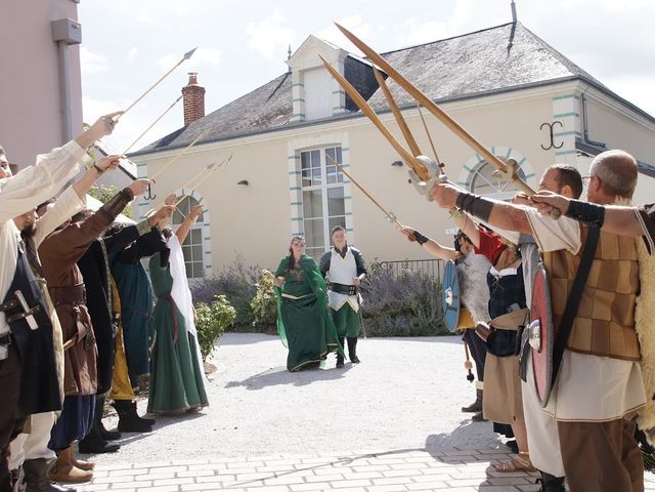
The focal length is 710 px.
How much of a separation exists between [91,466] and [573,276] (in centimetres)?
339

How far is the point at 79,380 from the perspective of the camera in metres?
4.22

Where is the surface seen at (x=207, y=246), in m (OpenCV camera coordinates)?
(-3.16, 0.01, 18.64)

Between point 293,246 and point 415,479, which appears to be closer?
point 415,479

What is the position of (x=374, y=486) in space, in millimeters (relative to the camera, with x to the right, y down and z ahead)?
(275, 1417, 4184)

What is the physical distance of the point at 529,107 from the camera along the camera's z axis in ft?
46.2

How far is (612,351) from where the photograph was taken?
2.88m

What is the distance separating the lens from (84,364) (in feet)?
14.2

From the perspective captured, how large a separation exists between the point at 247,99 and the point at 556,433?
1851 cm

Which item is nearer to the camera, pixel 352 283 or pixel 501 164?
pixel 501 164

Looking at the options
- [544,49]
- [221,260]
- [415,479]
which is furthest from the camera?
[221,260]

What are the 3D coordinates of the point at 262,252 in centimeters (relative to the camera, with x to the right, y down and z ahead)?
(-163, 17, 1778)

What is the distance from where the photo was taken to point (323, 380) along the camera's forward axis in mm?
8016

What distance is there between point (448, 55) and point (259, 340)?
8.97 meters

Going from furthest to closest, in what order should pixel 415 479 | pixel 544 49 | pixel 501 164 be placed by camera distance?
pixel 544 49 > pixel 415 479 > pixel 501 164

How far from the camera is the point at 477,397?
6.18m

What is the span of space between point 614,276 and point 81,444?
403 centimetres

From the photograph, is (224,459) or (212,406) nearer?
(224,459)

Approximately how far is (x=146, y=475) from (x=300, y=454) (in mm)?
1067

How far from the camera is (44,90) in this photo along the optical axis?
7.80m

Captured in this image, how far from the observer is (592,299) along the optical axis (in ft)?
9.52

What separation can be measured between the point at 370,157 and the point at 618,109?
5808 millimetres

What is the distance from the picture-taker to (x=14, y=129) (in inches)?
295
